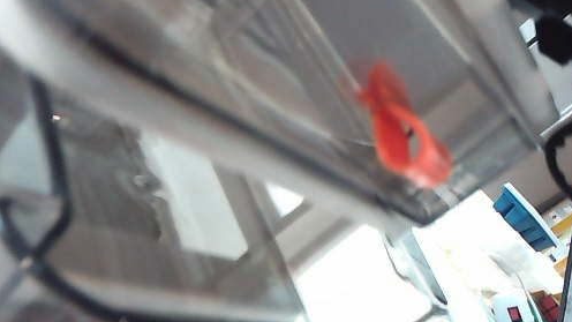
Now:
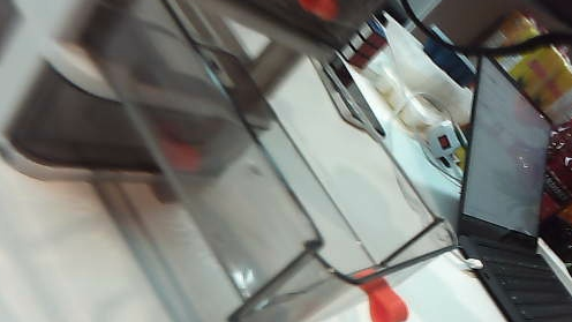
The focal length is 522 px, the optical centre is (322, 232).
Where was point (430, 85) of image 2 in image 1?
[500, 247]
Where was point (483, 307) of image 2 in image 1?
out of view
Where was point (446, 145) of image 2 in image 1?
[517, 319]
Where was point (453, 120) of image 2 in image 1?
[524, 288]
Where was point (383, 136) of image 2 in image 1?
[445, 305]
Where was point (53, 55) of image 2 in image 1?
out of view
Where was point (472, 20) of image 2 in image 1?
[546, 179]
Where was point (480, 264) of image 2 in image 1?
out of view
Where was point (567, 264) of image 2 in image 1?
out of view
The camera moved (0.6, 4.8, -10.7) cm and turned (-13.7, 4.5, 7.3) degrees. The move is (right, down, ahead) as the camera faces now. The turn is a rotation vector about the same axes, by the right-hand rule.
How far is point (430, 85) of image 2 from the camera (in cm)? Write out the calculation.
Match in image 1: (500, 247)
Lens distortion: small
Corrected for the turn = (500, 247) rotated by (13.7, -4.5, -7.3) degrees = (452, 101)
Disparity in x = 452 - 430 = 22 px
Pixels from centre = 452 - 322 = 130 px
Depth = (focal length · move right - pixels from centre · move ahead) / disparity = (522 · 0.6 - 130 · (-10.7)) / 22 = (313.2 - (-1391)) / 22 = 1704.2 / 22 = 77.5 cm
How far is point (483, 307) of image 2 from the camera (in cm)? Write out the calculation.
Match in image 1: out of view, so can't triangulate
Depth by eye ≈ 50.9 cm
